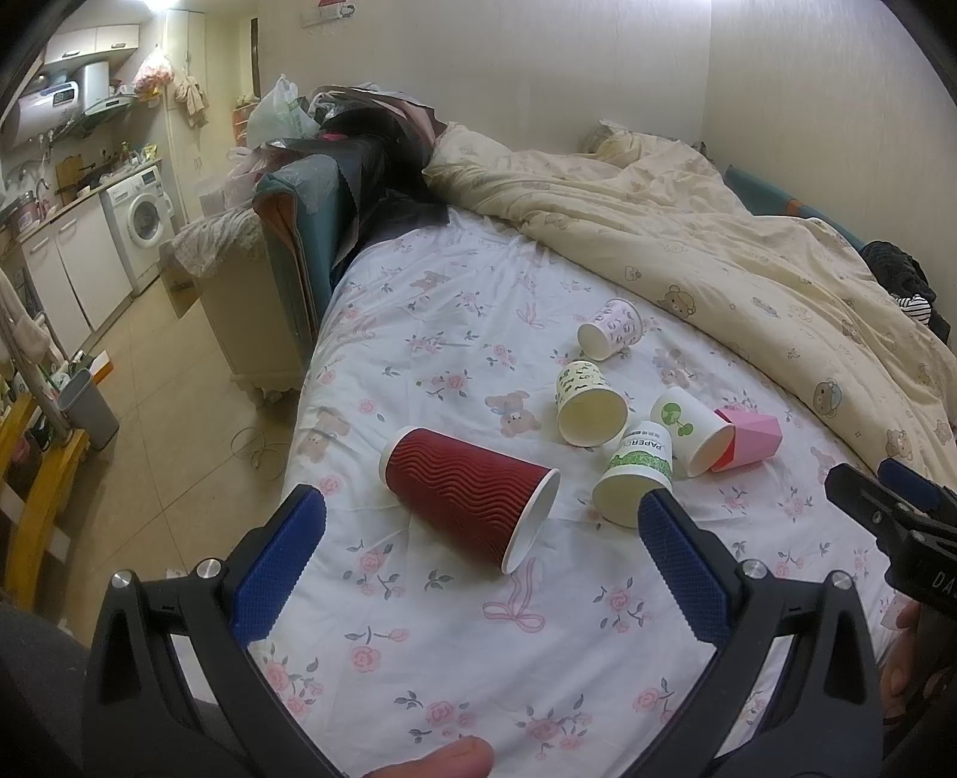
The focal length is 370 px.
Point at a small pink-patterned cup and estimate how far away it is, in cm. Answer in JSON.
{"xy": [613, 328], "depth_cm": 43.5}
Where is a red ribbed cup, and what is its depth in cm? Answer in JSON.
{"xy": [493, 501], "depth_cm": 23.1}
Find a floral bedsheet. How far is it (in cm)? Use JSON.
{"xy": [400, 647], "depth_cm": 20.4}
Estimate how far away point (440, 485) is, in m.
0.25
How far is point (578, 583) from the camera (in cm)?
25.5
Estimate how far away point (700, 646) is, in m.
0.20
